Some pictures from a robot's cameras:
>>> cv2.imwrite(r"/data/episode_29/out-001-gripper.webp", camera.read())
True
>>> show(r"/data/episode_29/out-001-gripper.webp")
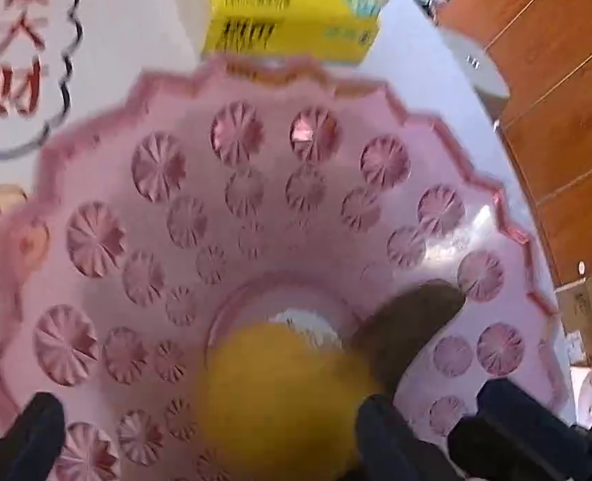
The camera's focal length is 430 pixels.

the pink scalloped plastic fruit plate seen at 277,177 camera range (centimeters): 21.5
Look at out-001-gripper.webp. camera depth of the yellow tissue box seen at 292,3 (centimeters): 25.1
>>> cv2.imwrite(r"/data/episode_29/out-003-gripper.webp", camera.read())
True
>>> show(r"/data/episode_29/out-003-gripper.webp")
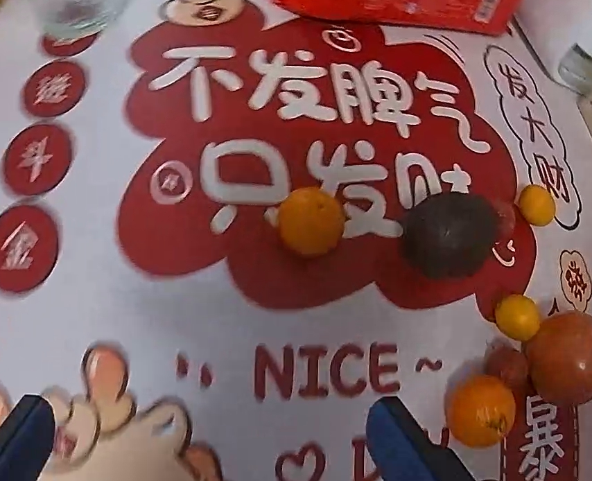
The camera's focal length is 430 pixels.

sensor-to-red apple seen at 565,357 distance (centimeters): 23.9
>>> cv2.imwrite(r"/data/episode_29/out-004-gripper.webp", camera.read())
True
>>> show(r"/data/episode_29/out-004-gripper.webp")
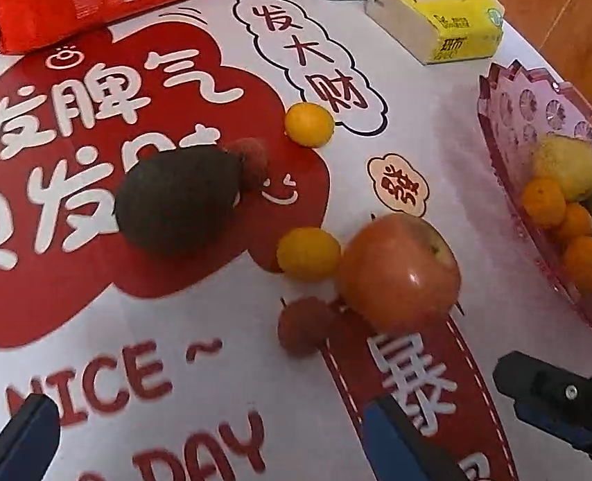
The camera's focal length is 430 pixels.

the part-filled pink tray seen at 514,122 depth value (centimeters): 34.0
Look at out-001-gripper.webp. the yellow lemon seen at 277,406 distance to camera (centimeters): 15.9
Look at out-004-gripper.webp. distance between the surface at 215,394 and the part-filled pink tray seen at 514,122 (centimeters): 33.2
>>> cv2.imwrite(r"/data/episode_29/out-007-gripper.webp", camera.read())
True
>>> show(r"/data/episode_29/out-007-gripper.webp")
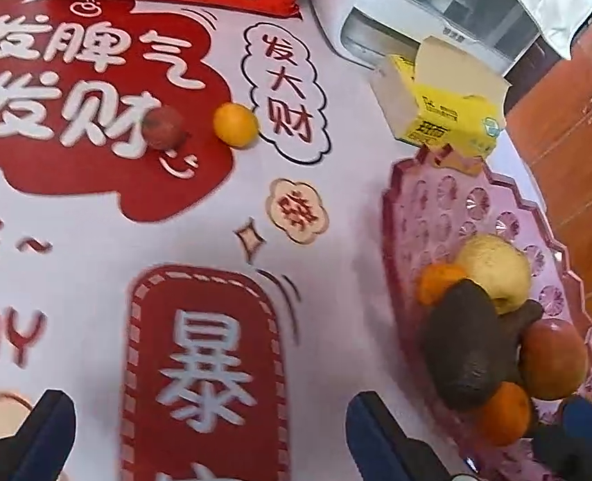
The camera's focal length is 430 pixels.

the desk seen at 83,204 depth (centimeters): 24.3
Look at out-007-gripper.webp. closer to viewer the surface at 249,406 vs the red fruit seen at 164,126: surface at 249,406
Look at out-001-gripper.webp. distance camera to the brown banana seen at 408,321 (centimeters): 20.7
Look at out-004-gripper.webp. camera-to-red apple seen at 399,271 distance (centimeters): 21.1
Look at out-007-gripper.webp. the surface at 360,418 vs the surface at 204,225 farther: surface at 204,225
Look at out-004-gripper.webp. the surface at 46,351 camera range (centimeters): 19.7
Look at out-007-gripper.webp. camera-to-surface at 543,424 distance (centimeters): 27.6
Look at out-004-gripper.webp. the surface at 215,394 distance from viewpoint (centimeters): 21.0
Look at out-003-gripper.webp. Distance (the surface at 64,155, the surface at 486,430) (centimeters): 32.3
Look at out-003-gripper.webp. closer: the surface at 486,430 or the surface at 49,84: surface at 486,430
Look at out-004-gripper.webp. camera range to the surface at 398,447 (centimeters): 9.2
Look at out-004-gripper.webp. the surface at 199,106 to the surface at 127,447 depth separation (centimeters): 12.1
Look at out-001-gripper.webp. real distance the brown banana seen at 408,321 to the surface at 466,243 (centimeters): 6.5
